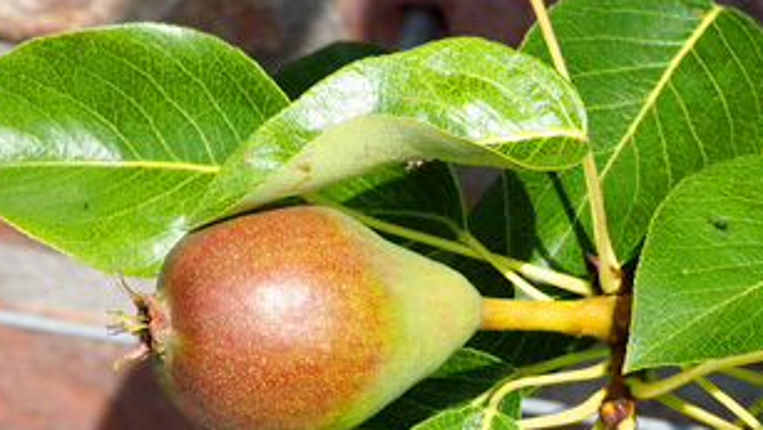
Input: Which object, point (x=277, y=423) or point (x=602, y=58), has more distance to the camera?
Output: point (x=602, y=58)
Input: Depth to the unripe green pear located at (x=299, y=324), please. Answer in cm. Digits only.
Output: 41.8
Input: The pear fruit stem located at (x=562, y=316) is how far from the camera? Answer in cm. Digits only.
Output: 46.6
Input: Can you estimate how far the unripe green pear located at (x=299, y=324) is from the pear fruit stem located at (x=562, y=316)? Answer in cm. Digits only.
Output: 6.8
